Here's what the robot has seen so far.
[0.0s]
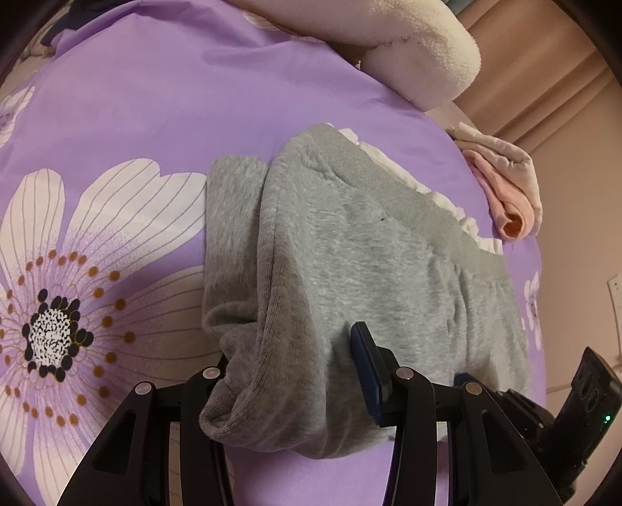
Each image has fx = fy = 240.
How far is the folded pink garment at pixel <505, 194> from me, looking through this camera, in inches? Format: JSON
{"value_in": 12.5}
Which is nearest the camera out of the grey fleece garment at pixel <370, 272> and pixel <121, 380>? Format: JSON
{"value": "pixel <121, 380>"}
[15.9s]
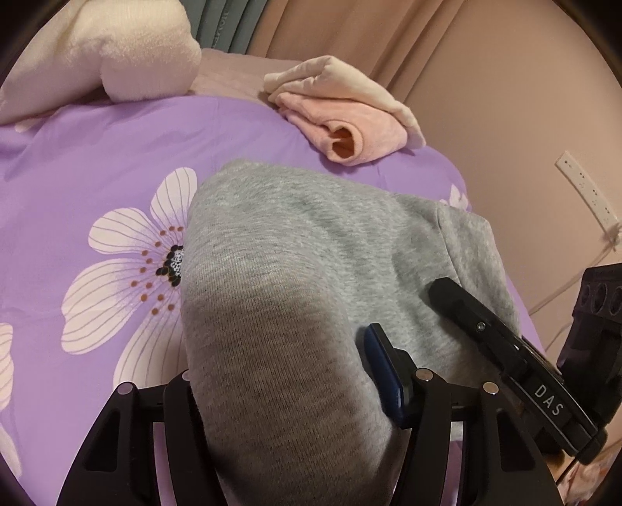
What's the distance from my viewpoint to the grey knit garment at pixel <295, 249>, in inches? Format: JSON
{"value_in": 3.8}
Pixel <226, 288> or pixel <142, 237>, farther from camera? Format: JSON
{"value": "pixel <142, 237>"}
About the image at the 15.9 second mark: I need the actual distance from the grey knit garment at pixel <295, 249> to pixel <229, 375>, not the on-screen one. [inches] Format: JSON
{"value_in": 2.2}
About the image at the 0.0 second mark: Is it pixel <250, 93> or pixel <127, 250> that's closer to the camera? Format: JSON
{"value": "pixel <127, 250>"}
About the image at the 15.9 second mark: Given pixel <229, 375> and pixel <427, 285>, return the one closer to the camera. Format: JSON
{"value": "pixel <229, 375>"}
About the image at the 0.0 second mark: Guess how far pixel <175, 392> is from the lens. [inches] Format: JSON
{"value_in": 2.7}
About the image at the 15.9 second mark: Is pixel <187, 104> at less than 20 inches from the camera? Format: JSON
{"value": true}
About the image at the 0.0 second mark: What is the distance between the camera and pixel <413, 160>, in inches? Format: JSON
{"value_in": 10.9}
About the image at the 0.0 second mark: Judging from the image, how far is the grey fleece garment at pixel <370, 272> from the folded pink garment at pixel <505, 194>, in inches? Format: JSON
{"value_in": 15.4}
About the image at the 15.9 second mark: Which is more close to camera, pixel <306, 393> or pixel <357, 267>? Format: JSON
{"value": "pixel <306, 393>"}
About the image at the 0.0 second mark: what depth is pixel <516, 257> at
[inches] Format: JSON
{"value_in": 15.5}
